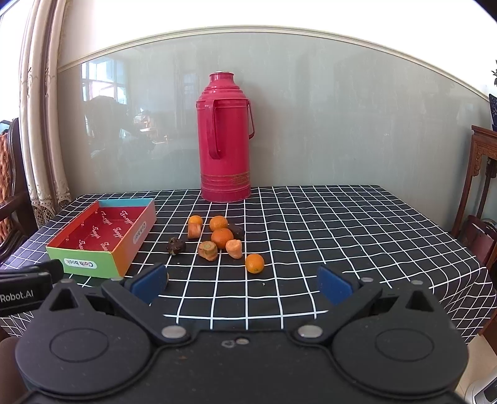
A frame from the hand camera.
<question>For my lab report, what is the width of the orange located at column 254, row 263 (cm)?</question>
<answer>3.0 centimetres</answer>
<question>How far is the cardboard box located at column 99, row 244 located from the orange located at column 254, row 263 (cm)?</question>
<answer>33.5 centimetres</answer>
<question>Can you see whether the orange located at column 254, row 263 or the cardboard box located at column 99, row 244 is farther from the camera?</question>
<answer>the cardboard box</answer>
